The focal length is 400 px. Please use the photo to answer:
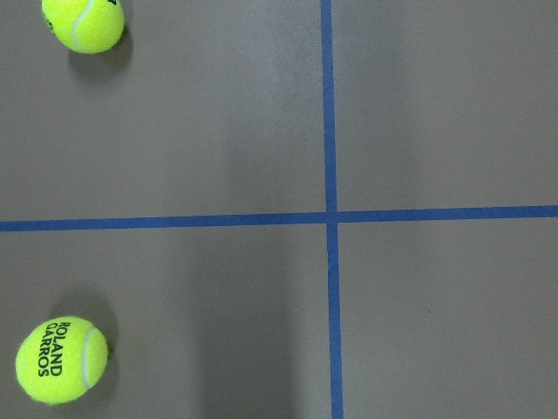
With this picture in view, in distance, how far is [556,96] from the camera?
357mm

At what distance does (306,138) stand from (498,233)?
18.9 cm

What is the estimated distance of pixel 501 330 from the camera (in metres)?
0.344

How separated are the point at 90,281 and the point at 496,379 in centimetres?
37.5

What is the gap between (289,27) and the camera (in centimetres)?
38.7

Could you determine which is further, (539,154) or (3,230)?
(3,230)

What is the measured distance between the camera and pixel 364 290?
35.8cm

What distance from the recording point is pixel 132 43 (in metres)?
0.399

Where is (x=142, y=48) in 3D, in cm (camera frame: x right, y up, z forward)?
(-13.5, 15.8, 39.8)

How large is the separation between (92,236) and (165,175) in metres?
0.091

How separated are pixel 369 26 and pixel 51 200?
1.147 feet

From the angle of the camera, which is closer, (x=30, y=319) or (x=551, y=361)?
(x=551, y=361)

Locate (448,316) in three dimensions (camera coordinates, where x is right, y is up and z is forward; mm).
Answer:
(147, -94, 349)

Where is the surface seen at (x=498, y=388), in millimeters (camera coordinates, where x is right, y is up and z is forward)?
(186, -153, 340)

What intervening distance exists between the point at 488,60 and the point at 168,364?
0.403 meters

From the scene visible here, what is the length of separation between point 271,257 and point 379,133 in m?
0.151

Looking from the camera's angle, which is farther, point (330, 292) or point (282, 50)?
point (282, 50)

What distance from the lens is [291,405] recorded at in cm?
35.5

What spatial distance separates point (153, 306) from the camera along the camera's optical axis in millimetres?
375

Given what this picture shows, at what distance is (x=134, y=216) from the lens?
38.4 cm

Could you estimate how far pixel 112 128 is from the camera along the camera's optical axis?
39.4cm
